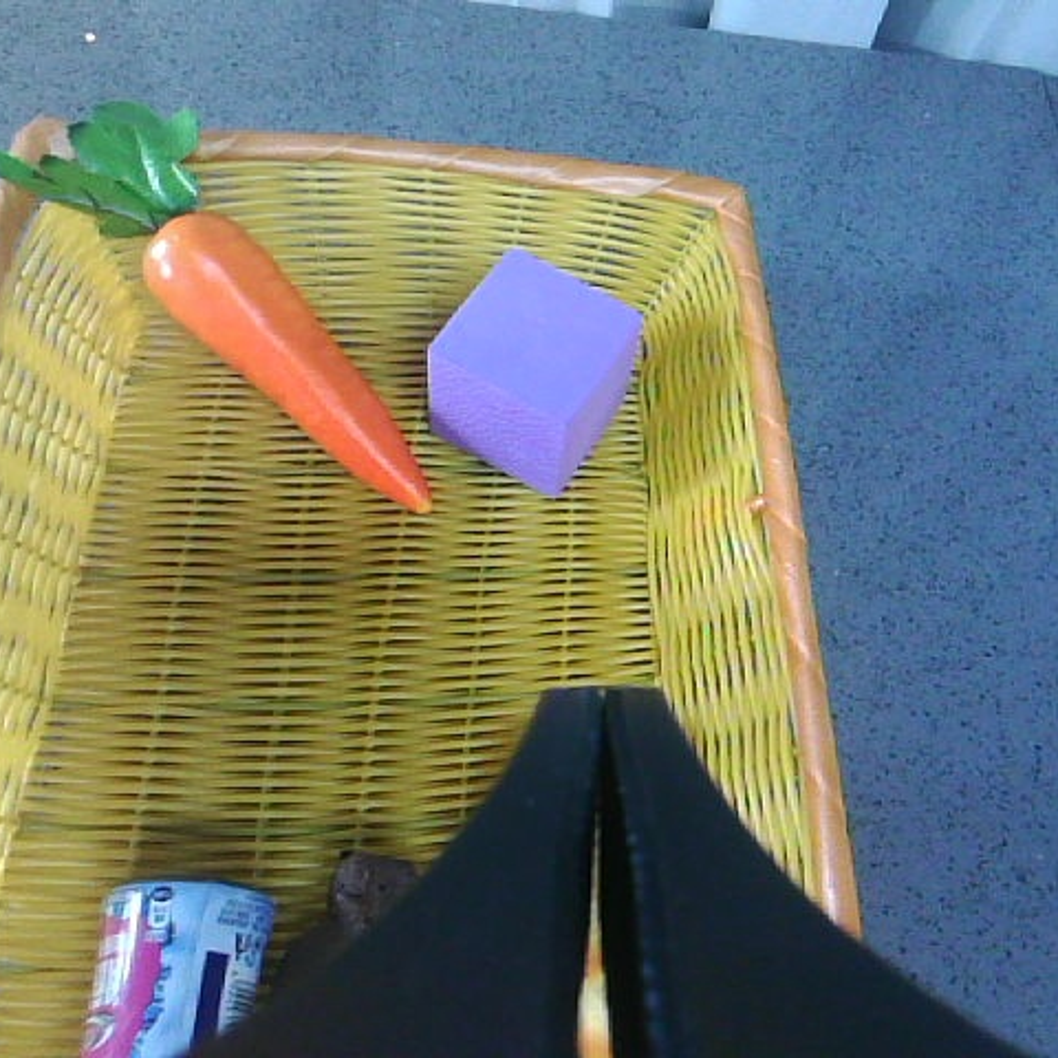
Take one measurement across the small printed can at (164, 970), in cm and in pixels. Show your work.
True size ≈ 4.3 cm
Edges: (98, 960), (257, 986)
Apparent size = √((257 - 98)² + (986 - 960)²) = 161 px
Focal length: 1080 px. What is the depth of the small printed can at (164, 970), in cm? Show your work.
Distance = focal length × true size / apparent size = 1080 × 4.3 / 161 = 28.8 cm
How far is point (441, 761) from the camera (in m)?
0.381
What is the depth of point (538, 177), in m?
0.437
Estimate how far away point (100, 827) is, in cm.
35.4
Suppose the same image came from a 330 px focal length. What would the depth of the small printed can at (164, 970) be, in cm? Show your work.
Distance = focal length × true size / apparent size = 330 × 4.3 / 161 = 8.8 cm
